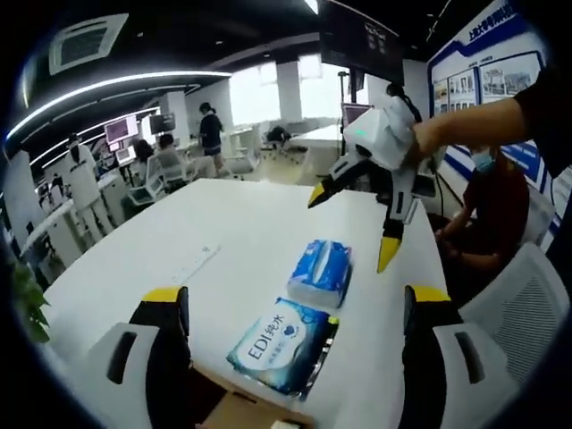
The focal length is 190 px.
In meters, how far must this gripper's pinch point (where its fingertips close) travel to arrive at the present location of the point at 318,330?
0.165

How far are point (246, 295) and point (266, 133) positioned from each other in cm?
450.4

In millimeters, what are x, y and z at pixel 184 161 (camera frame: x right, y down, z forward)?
(-1698, -702, 2533)

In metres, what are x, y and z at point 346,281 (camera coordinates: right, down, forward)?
(0.107, 0.153, 0.357)

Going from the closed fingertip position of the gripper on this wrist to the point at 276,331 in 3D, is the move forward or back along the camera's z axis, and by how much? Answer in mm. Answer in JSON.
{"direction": "forward", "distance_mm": 87}

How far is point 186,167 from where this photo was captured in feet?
8.324

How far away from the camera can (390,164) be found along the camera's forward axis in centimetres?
18.5

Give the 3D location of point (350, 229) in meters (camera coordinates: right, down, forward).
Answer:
(0.159, 0.063, 0.512)

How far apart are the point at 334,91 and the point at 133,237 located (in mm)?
4860

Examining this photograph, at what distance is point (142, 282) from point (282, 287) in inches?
14.72

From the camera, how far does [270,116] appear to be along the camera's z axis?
4753 millimetres

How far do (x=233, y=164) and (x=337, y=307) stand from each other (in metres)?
2.123

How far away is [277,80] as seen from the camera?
430.7cm

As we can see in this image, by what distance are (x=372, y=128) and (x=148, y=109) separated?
731.1cm

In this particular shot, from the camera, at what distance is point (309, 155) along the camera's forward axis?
2347mm

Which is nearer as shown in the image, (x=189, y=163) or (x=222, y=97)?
(x=189, y=163)

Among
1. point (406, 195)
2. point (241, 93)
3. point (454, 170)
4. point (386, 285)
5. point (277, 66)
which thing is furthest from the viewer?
point (241, 93)

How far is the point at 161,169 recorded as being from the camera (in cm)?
228.0

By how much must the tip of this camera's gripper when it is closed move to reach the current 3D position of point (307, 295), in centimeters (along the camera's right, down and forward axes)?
(2.7, 10.7, 18.5)

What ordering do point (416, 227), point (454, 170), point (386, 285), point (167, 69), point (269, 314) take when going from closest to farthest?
point (269, 314)
point (386, 285)
point (416, 227)
point (454, 170)
point (167, 69)

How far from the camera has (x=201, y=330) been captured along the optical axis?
261 millimetres

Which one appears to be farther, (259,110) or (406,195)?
(259,110)

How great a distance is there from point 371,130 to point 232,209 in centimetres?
58.8

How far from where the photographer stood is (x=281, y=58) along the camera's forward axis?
13.018 feet

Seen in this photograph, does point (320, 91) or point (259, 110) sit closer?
point (320, 91)

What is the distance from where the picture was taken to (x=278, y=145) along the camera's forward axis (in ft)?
14.287

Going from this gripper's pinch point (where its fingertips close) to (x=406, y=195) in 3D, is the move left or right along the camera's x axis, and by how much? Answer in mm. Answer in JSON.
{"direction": "right", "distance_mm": 136}
